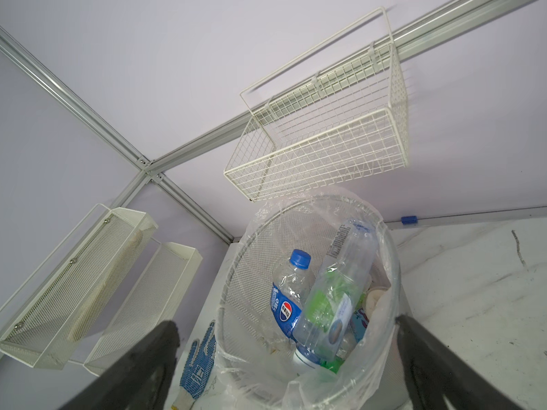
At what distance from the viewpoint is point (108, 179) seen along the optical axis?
697mm

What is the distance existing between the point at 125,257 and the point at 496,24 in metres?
0.778

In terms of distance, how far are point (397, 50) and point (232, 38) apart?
260 mm

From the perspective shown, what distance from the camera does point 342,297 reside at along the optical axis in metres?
0.309

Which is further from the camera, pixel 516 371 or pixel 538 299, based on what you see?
pixel 538 299

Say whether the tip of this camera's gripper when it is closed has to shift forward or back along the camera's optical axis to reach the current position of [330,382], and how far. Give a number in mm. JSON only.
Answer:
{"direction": "forward", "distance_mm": 122}

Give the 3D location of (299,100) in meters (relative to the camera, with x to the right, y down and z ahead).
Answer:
(0.049, -0.178, 0.413)

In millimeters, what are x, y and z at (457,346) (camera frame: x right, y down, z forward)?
(310, 223, 379)

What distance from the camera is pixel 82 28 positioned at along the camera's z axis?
18.50 inches

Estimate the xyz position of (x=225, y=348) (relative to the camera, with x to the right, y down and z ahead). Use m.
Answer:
(-0.060, 0.172, 0.303)

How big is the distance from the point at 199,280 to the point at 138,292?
0.217 m

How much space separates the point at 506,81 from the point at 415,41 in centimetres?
14.8

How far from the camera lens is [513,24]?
0.871 ft

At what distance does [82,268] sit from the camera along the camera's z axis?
0.606 meters

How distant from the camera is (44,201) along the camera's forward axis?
59.0 centimetres

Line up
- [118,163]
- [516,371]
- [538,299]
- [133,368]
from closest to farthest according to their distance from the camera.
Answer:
1. [133,368]
2. [516,371]
3. [538,299]
4. [118,163]

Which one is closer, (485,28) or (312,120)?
(485,28)

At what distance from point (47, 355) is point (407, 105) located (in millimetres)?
776

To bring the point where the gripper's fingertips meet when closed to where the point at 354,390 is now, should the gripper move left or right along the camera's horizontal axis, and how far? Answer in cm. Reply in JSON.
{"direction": "right", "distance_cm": 6.7}

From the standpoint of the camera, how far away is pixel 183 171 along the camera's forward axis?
2.420ft

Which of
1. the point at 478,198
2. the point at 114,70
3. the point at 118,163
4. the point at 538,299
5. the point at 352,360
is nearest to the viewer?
the point at 352,360

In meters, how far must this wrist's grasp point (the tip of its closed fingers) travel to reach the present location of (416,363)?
0.049

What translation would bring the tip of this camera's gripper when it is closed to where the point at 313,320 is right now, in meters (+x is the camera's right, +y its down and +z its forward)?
(0.052, 0.101, 0.222)

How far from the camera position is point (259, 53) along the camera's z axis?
15.28 inches

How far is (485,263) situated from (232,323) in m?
0.472

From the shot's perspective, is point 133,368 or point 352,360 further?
point 352,360

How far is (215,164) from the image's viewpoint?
66.4cm
